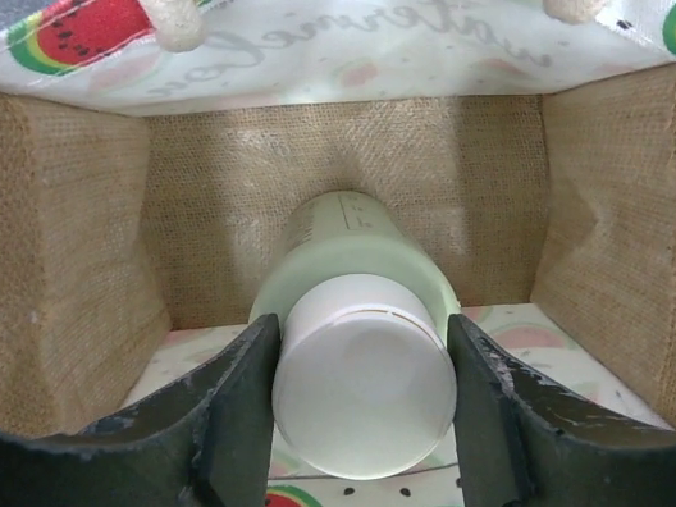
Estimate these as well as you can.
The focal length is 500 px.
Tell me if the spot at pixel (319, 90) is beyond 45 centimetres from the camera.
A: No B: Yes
A
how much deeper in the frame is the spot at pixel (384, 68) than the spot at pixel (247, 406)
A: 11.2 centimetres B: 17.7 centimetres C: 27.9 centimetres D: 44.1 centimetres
A
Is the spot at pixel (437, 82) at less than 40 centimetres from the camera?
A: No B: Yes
B
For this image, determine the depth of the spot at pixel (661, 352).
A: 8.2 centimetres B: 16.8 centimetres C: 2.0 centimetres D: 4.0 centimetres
B
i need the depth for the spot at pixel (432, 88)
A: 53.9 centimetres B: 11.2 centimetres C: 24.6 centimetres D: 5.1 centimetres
C
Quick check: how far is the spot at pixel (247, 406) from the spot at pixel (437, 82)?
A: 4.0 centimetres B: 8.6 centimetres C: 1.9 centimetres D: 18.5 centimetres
D
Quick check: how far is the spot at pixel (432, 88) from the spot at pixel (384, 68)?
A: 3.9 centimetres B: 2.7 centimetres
A
